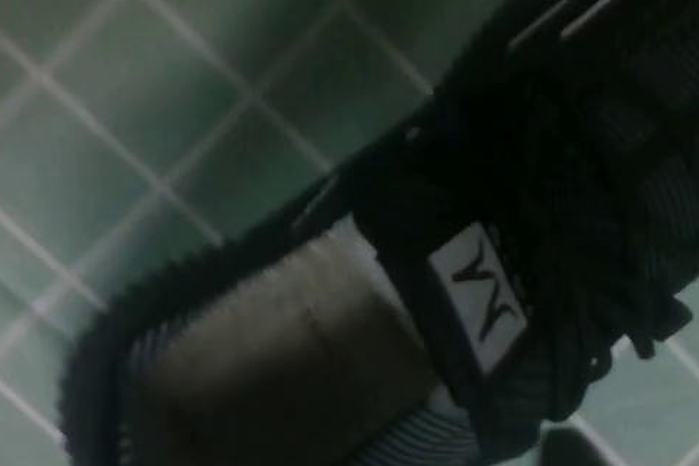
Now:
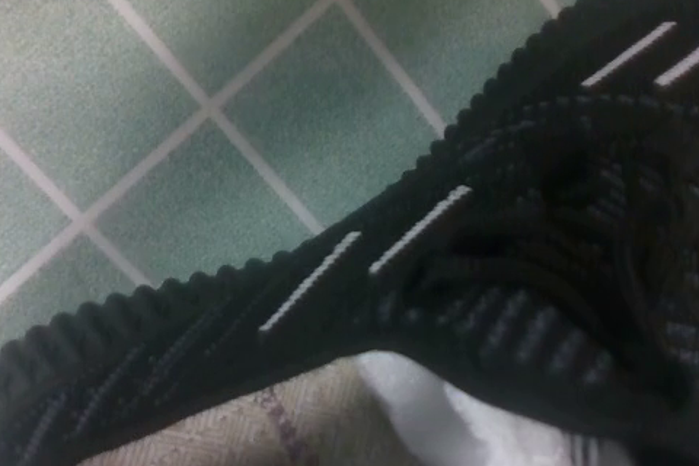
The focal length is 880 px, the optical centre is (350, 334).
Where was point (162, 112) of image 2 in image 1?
[216, 101]
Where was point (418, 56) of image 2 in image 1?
[409, 42]
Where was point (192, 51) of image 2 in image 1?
[236, 53]
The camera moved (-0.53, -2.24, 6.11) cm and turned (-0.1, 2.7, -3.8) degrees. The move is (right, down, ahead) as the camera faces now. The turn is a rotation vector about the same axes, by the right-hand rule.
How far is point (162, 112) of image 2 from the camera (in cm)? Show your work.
Match in image 1: (216, 101)
Lens distortion: small
Corrected for the turn = (216, 101) rotated by (0.1, -2.7, 3.8) degrees = (189, 88)
Shift in x = 189 - 162 = 27 px
Pixels from centre = 189 - 350 = -161 px
Depth = (focal length * move right - pixels from centre * move ahead) / shift = (880 * (-0.53) - (-161) * 6.11) / 27 = (-466.4 - (-983.71)) / 27 = 517.31 / 27 = 19.2 cm
